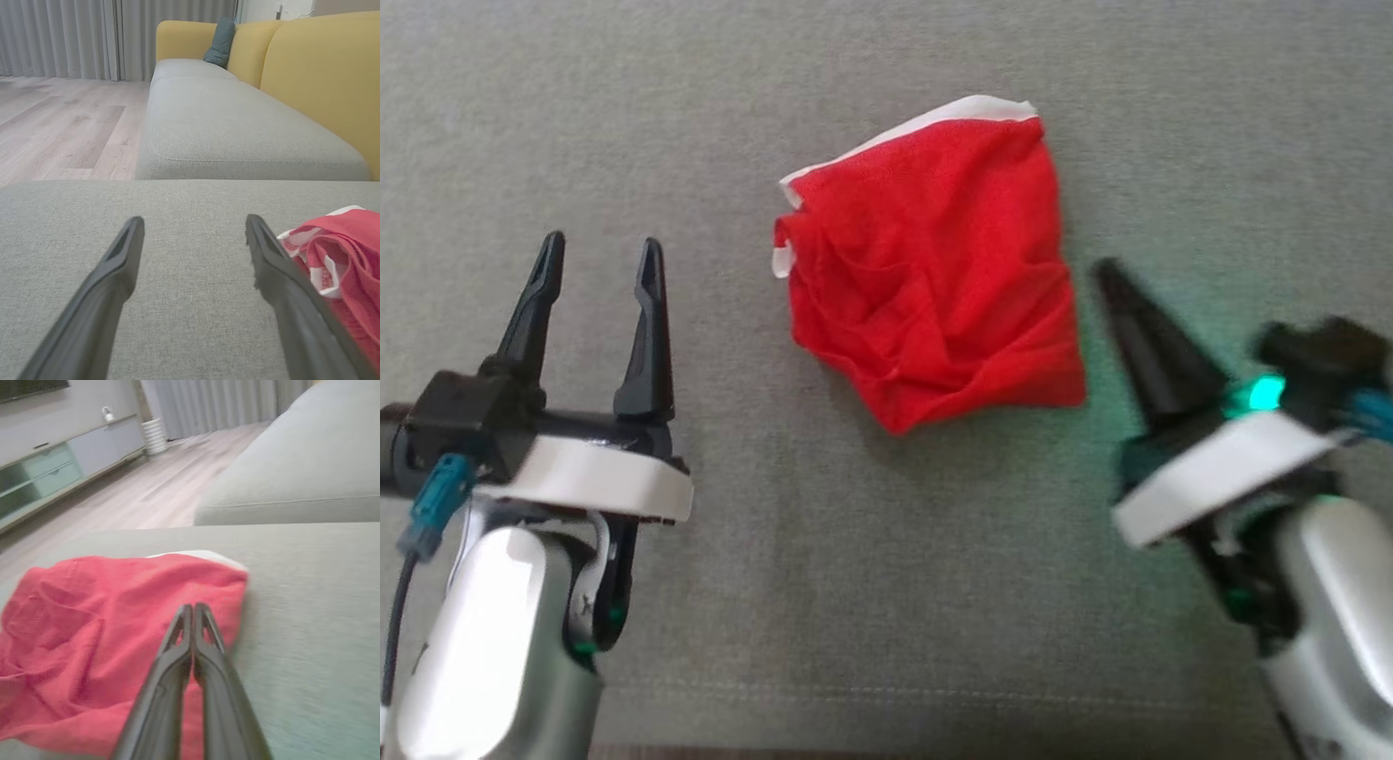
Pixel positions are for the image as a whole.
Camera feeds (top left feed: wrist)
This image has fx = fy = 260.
Between point [291, 64] and point [80, 140], the object deeper in the scene is point [80, 140].
Between point [358, 291] and point [213, 176], the object deeper in the scene is point [213, 176].
Between point [323, 59] and point [81, 54], the object deeper in the scene is point [81, 54].
The camera is separated from point [257, 330] by 18.0 cm.
Between point [358, 291] and point [323, 59], the distance is 98.9 cm.
The vector from point [81, 54] to point [213, 176] has a length of 343.8 cm.
